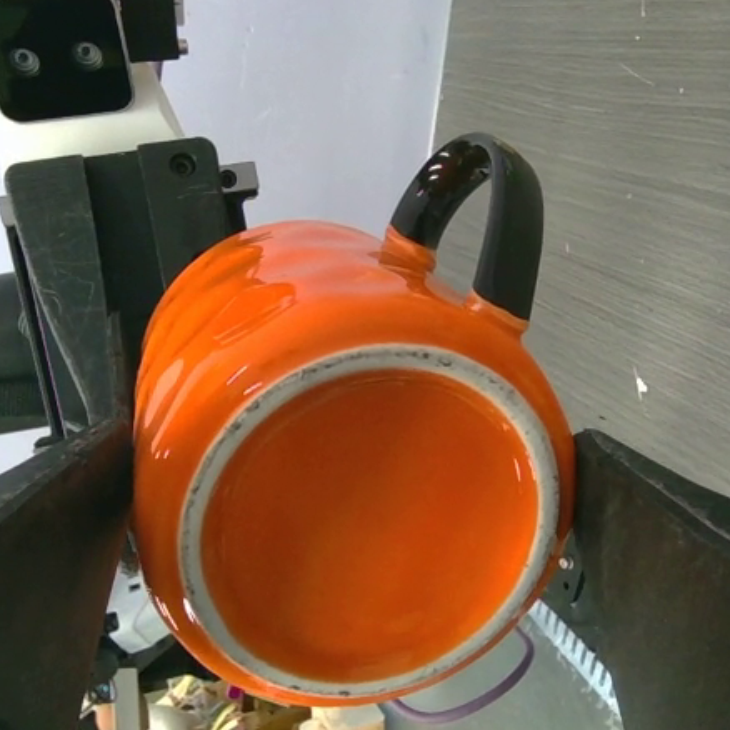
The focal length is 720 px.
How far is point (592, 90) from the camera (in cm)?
50.9
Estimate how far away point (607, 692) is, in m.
0.524
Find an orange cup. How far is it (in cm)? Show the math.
Pixel: (355, 467)
Opposite edges: (136, 454), (556, 401)
Size in pixels = sqrt((556 - 136)**2 + (454 - 401)**2) = 423 px
Physical size ~ 7.3 cm
Depth = focal length * physical size / size in pixels = 720 * 7.3 / 423 = 12.4 cm
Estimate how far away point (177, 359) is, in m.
0.131
